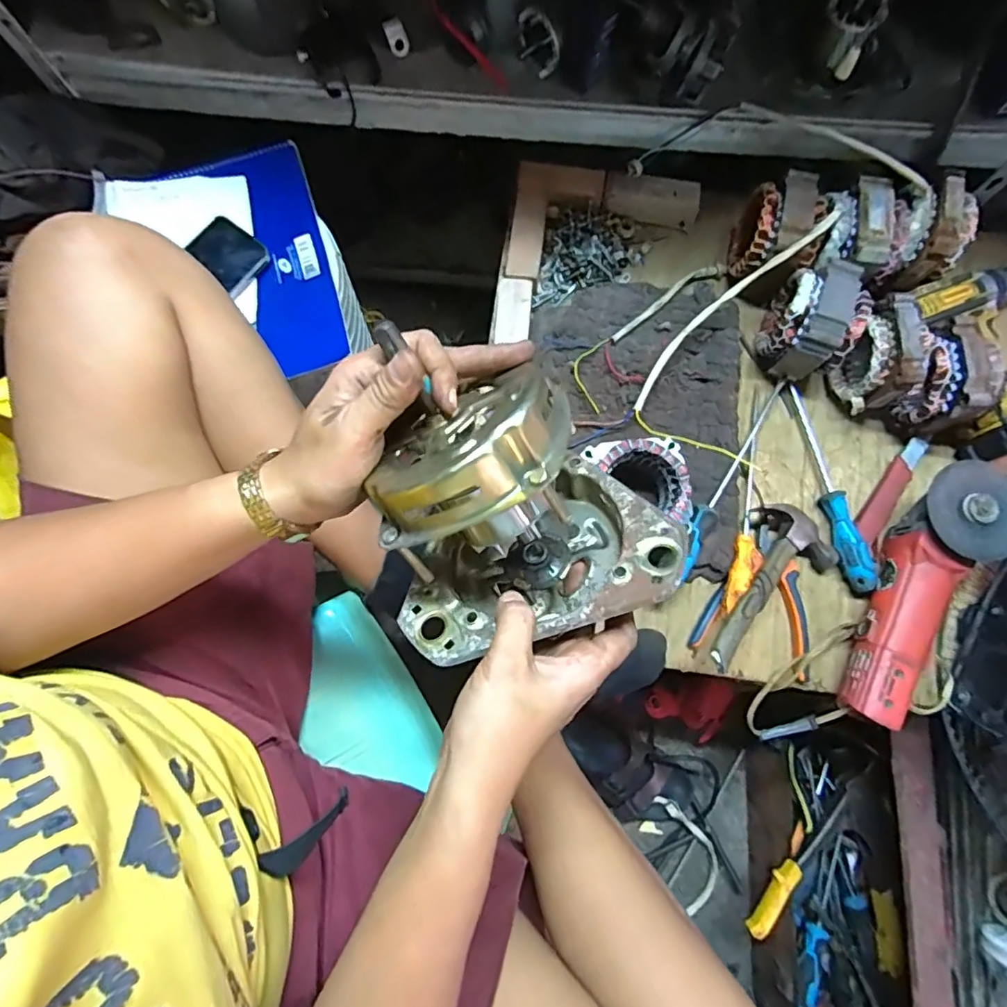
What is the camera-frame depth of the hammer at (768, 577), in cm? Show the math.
Edges: (711, 660), (830, 546)
Physical size across the view ≈ 17.4 cm
Size in pixels = √((830 - 711)² + (660 - 546)²) = 165 px
Focal length ≈ 550 px
Depth = focal length · physical size / size in pixels = 550 · 17.4 / 165 = 58.0 cm
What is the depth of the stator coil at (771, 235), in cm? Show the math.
Edges: (812, 172), (748, 301)
Physical size across the view ≈ 17.1 cm
Size in pixels = √((812 - 748)² + (301 - 172)²) = 144 px
Depth = focal length · physical size / size in pixels = 550 · 17.1 / 144 = 65.3 cm
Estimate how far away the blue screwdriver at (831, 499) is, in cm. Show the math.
Edges: (788, 386), (870, 595)
Physical size across the view ≈ 25.8 cm
Size in pixels = √((870 - 788)² + (595 - 386)²) = 225 px
Depth = focal length · physical size / size in pixels = 550 · 25.8 / 225 = 63.1 cm
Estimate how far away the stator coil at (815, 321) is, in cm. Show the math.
Edges: (836, 260), (780, 380)
Physical size across the view ≈ 15.3 cm
Size in pixels = √((836 - 780)² + (380 - 260)²) = 132 px
Depth = focal length · physical size / size in pixels = 550 · 15.3 / 132 = 63.8 cm
